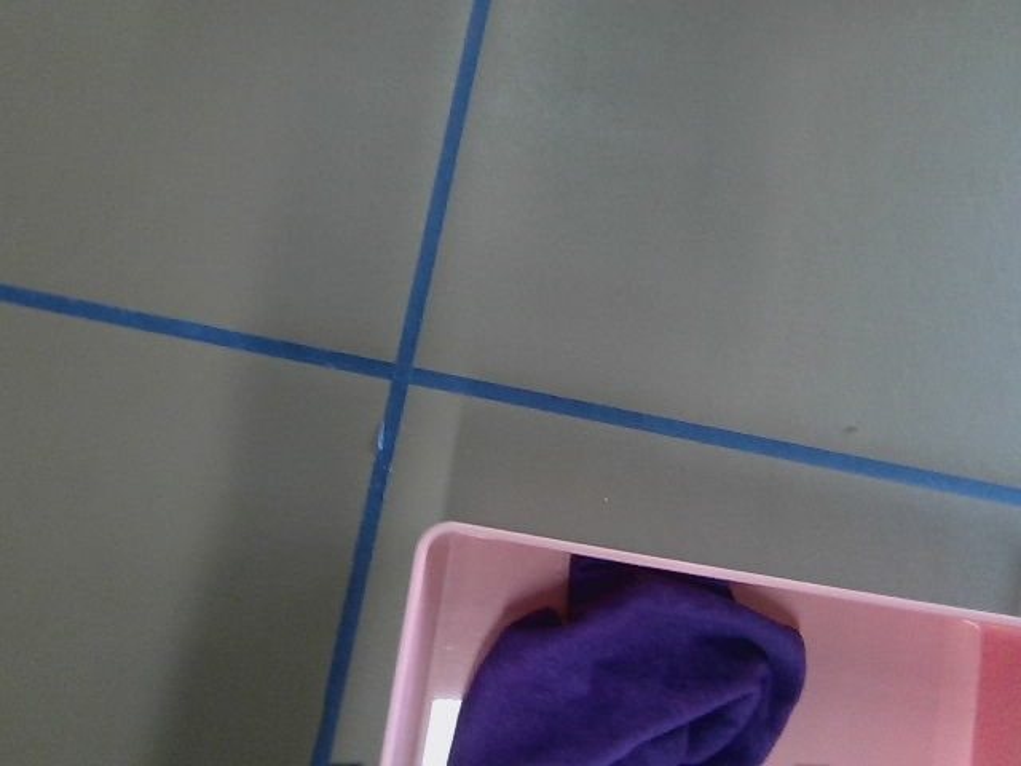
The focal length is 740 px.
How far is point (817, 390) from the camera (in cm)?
43.7
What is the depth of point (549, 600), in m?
0.413
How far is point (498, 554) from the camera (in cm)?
41.5
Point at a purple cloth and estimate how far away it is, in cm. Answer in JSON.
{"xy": [658, 674], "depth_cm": 38.9}
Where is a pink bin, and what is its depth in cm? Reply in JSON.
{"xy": [913, 685], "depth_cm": 41.7}
